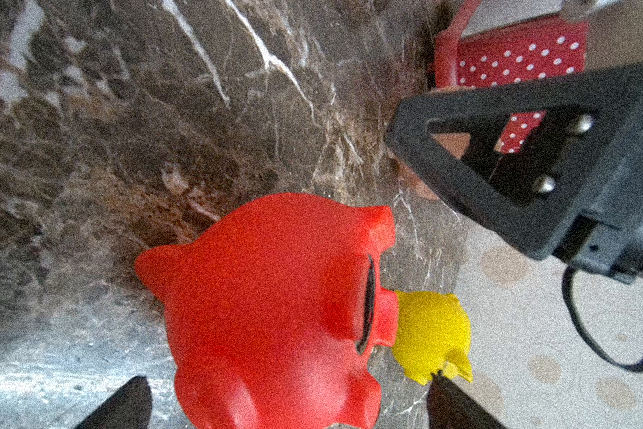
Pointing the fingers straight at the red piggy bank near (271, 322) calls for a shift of 0.005 metres left and 0.021 metres up.
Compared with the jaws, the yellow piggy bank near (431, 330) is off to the right.
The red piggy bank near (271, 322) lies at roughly 0.094 metres from the camera.
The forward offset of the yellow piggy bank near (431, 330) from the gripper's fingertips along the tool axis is 0.215 metres.
